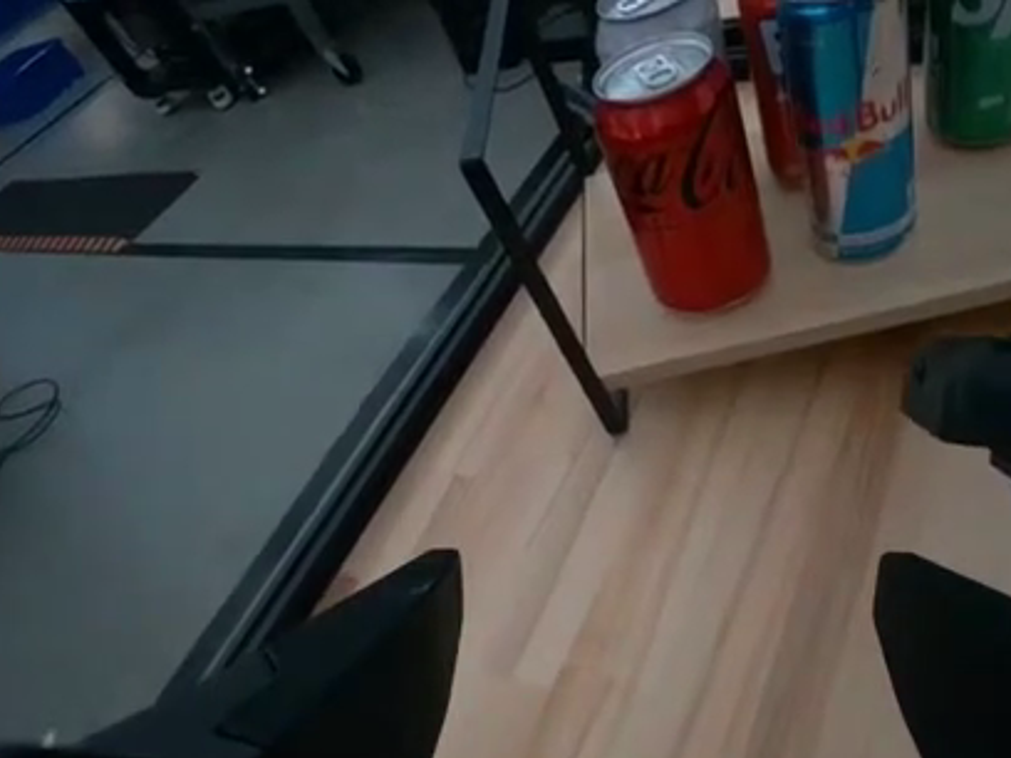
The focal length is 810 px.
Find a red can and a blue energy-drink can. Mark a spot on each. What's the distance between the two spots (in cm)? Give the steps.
Red can: pixel (672, 132), depth ≈ 34.1 cm
Blue energy-drink can: pixel (848, 122), depth ≈ 35.5 cm
Difference across the image ≈ 8.0 cm
Depth difference = 35.5 − 34.1 = 1.4 cm
Total distance = √(difference across the image² + depth difference²) = √(8.0² + 1.4²) = 8.1 cm
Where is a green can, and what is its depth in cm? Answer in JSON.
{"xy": [997, 38], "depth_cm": 38.7}
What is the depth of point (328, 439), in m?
1.947
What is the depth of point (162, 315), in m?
2.633
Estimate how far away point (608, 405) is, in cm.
43.5
